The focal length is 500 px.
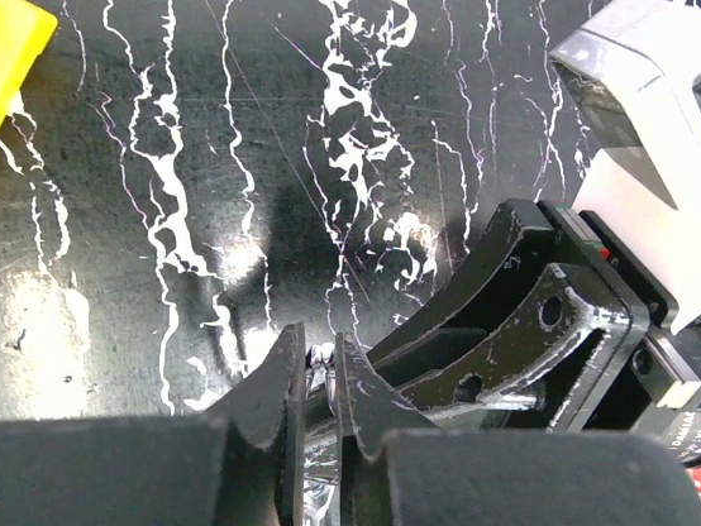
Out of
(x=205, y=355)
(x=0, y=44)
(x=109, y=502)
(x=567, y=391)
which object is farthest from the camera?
(x=205, y=355)

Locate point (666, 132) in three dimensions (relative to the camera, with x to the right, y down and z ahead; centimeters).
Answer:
(6.8, -2.8, 10.9)

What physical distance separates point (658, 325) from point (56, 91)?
24.8 cm

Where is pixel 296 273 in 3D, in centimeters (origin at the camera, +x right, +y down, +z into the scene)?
(-3.0, 0.6, 27.2)

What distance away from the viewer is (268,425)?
0.251ft

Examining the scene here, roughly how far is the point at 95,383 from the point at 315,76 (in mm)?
194

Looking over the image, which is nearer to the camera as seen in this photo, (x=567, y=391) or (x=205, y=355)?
(x=567, y=391)

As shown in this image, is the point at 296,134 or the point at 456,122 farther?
the point at 456,122

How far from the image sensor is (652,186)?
13.3 cm

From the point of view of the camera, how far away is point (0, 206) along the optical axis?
8.46 inches

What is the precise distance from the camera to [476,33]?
0.29m

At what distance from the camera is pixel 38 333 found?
0.745 feet

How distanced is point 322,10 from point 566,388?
0.727 ft

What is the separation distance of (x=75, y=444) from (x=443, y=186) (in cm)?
28.4

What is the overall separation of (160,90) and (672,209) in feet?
0.70

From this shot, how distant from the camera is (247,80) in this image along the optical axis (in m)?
0.25

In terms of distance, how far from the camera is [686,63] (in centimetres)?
10.0

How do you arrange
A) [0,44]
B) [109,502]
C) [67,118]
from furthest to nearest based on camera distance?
[67,118], [0,44], [109,502]

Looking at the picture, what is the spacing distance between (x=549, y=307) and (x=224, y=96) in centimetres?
19.0

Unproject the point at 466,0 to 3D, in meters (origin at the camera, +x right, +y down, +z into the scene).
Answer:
(0.067, -0.152, 0.290)

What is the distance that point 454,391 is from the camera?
14.5cm

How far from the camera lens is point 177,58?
0.24 m

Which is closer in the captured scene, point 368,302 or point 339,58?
point 339,58
